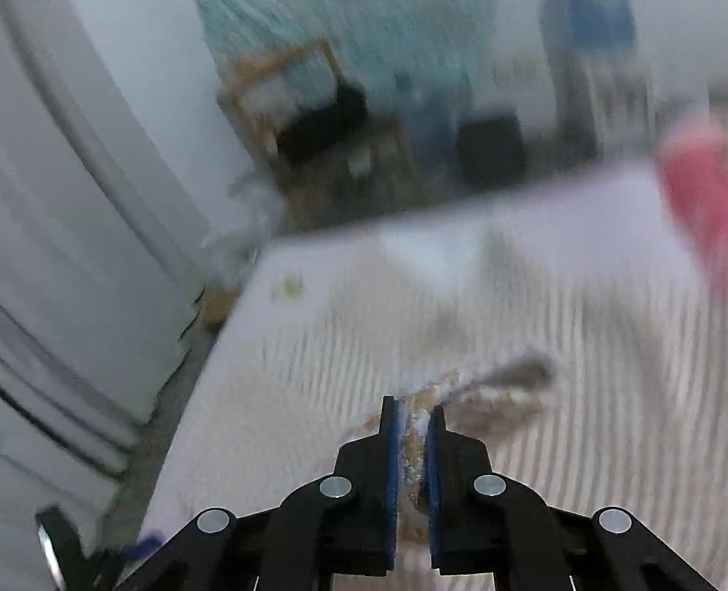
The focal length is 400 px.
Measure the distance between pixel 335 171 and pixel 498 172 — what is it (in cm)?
59.8

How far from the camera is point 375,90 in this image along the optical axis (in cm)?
148.9

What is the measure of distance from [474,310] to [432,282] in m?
0.05

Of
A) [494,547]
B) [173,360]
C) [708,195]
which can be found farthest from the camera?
[173,360]

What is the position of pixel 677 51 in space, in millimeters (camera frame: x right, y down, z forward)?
(1107, -931, 925)

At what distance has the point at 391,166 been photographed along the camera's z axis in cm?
152.7

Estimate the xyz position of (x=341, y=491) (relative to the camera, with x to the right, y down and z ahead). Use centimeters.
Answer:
(-0.5, 3.9, 7.4)

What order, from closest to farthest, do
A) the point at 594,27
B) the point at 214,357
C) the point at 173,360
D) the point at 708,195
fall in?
the point at 708,195 → the point at 214,357 → the point at 594,27 → the point at 173,360

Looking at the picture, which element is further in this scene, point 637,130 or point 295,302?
point 637,130

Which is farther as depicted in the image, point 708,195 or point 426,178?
point 426,178

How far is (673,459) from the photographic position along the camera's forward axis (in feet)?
0.58

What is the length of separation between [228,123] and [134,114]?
49.5 cm

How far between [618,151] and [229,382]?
1.49 meters

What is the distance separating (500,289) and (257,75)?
1.15 m

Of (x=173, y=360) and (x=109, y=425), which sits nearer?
(x=109, y=425)

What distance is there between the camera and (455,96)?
144.2cm

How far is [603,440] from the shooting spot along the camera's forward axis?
0.21 m

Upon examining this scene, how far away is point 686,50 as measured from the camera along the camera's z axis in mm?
904

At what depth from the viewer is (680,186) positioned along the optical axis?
329 mm

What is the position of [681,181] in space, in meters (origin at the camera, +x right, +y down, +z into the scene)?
(0.347, -0.134, 0.330)

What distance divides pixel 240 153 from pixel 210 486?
5.260 ft

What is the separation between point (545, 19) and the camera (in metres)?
1.12

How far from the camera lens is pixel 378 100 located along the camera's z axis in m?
1.52
